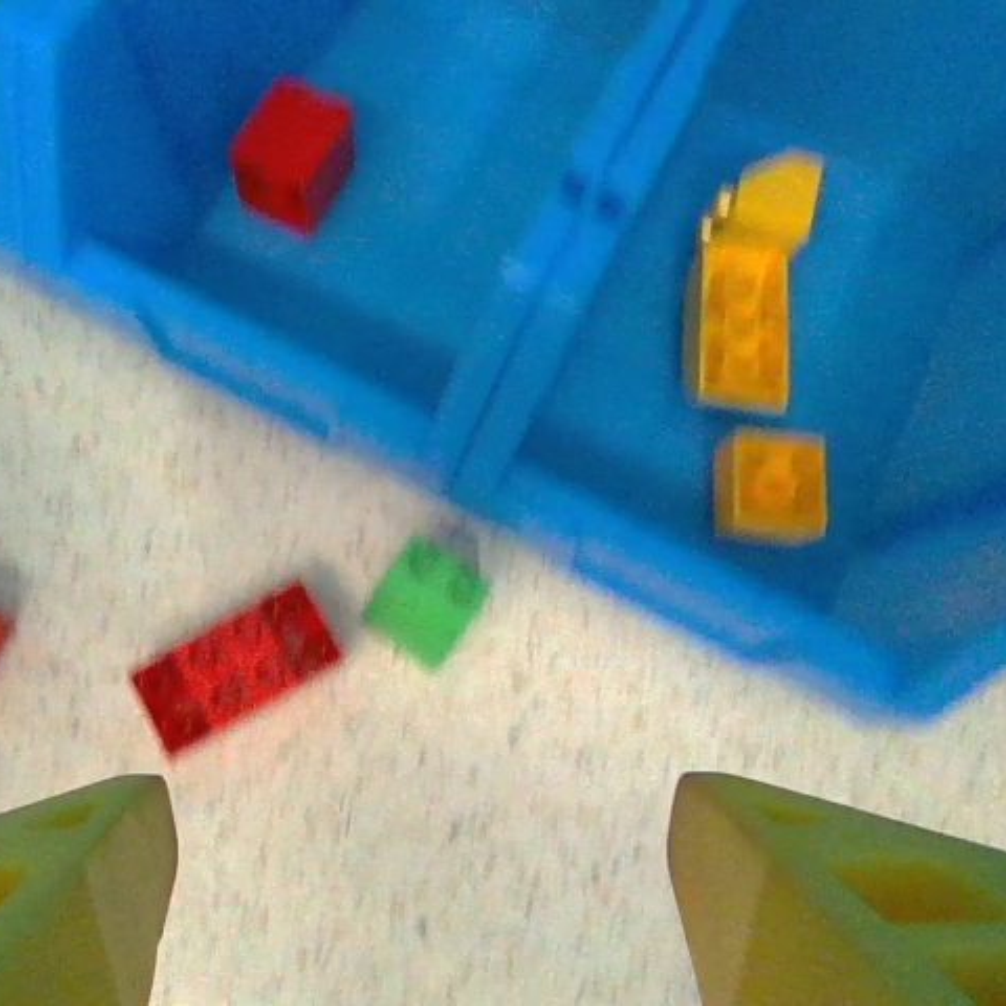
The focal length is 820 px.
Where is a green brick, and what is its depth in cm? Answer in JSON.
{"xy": [428, 598], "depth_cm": 26.1}
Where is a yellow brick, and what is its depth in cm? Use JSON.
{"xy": [768, 472], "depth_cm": 28.3}
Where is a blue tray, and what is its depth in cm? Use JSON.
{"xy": [501, 344], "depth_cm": 21.2}
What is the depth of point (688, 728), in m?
0.283
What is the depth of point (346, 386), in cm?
25.2
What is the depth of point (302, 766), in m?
0.275
